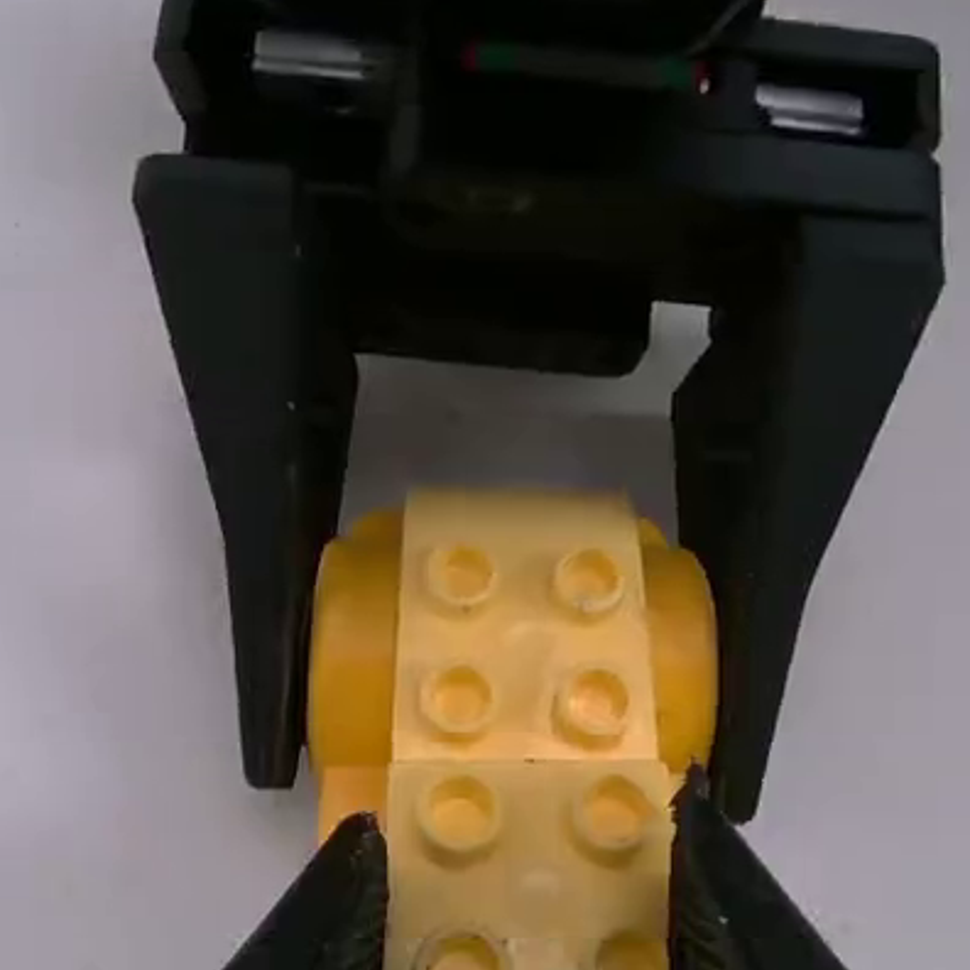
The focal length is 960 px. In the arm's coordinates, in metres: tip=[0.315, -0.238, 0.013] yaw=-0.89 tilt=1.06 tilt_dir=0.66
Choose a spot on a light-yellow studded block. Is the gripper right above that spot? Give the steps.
Light-yellow studded block: at (530, 909)
Going straight down, the gripper lands at: (529, 868)
Gap right in the image ≈ 0.000 m
Gap up in the image ≈ -0.004 m
Image right, in the arm's axes = (cos(yaw), sin(yaw)) = (cos(-0.89), sin(-0.89)) = (0.629, -0.777)
Image up, in the arm's axes = (-sin(yaw), cos(yaw)) = (0.777, 0.629)
Move = gap right * image right + gap up * image up = 0.000 * (0.629, -0.777) + (-0.004) * (0.777, 0.629) = (-0.003, -0.003) m
New position = tip + move = (0.315, -0.238) + (-0.003, -0.003) = (0.312, -0.241) m
Distance to move = sqrt((-0.003)^2 + (-0.003)^2) = 0.004 m
Lined up (within 0.02 m)? 0.004 < 0.02, so yes
